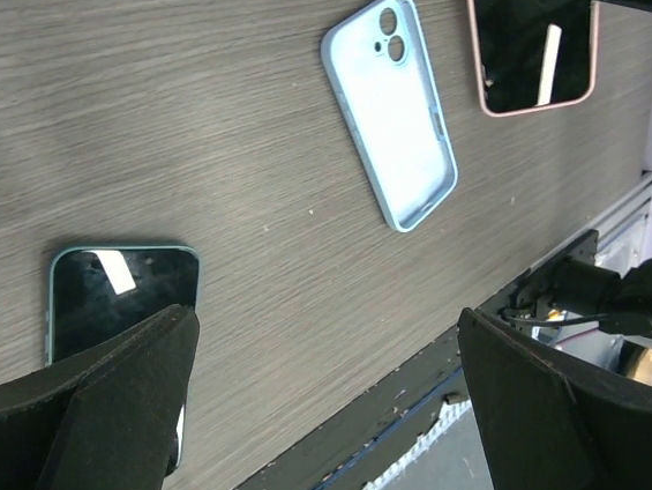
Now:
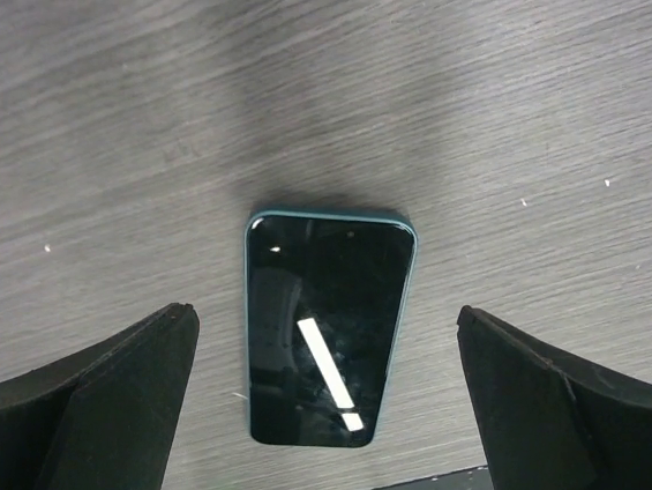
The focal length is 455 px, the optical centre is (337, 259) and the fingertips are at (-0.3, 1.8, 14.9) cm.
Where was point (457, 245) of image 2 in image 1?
[227, 265]
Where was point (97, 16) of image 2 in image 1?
out of view
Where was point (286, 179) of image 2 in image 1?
[85, 221]
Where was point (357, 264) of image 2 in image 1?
[155, 286]
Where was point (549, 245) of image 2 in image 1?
[286, 258]
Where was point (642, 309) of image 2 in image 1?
[346, 297]
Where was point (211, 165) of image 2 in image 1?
[9, 212]
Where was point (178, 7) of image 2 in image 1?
out of view
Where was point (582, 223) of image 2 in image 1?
[302, 240]
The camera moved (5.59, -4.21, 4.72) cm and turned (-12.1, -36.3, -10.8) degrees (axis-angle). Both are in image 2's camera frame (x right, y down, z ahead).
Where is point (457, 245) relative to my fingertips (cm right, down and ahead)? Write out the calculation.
In image 1: (227, 265)
Lens distortion: small
Corrected for the turn = (227, 265) rotated by (12.1, 36.3, 10.8) degrees = (539, 169)
Parallax in x = 539 − 457 = 82 px
Pixels from centre = 539 − 337 = 202 px
Depth = (focal length × move right − pixels from centre × move ahead) ÷ parallax = (455 × 5.59 − 202 × 4.72) ÷ 82 = (2543.45 − 953.44) ÷ 82 = 1590.01 ÷ 82 = 19.4 cm
Right of the camera = (x − centre x) × depth ÷ focal length = (457 − 337) × 19.4 ÷ 455 = 5.1 cm
Down from the camera = (y − centre y) × depth ÷ focal length = (245 − 259) × 19.4 ÷ 455 = -0.6 cm
Offset = (right, down, depth) − fingertips = (5.1, -0.6, 19.4) − (-0.3, 1.8, 14.9) = (5.4, -2.4, 4.5) cm
Would the fingertips close on that exact spot? no
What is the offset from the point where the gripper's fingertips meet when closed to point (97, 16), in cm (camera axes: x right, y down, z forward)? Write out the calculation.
In image 1: out of view, so can't triangulate
Depth ≈ 14.9 cm
Right of the camera ≈ -8.0 cm
Down from the camera ≈ -8.1 cm
Offset = (right, down, depth) − fingertips = (-8.0, -8.1, 14.9) − (-0.3, 1.8, 14.9) = (-7.7, -9.9, 0.0) cm
Would the fingertips close on that exact spot? no
